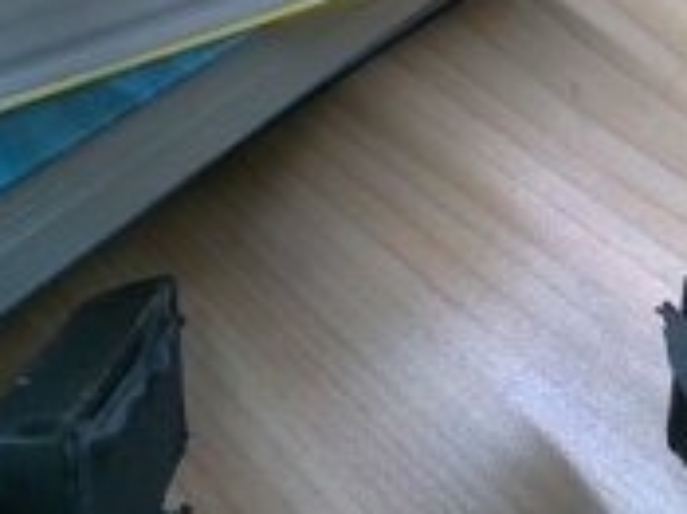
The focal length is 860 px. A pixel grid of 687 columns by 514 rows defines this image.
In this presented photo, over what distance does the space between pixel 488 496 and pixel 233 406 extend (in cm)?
3.6

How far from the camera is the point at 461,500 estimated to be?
11.3 centimetres

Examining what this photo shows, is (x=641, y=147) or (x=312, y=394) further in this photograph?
(x=641, y=147)

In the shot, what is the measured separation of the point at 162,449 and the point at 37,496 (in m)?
0.021

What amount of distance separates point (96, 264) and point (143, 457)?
0.047 metres

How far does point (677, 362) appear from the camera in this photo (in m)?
0.090

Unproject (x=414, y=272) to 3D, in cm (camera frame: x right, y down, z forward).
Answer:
(1.1, 0.2, 12.8)

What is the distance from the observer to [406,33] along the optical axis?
0.484 feet

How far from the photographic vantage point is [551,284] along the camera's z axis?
0.130m

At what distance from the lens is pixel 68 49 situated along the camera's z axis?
66 millimetres

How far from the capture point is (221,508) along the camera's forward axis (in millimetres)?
108

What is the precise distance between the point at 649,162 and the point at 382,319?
5.6 cm

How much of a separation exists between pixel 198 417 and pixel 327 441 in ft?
0.057

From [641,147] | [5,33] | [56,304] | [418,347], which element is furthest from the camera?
[641,147]

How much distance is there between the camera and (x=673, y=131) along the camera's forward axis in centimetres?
14.7

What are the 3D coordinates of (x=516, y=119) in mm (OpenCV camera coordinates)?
(29, -23, 144)

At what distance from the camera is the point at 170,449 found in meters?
0.087

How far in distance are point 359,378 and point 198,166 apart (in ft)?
0.139

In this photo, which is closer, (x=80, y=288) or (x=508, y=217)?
(x=80, y=288)

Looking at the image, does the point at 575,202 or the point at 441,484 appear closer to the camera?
the point at 441,484

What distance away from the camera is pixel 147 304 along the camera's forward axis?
0.085 metres

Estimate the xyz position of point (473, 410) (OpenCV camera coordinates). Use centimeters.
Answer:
(1.8, 2.1, 11.9)

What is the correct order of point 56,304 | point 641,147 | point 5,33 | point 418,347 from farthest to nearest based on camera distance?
1. point 641,147
2. point 418,347
3. point 56,304
4. point 5,33
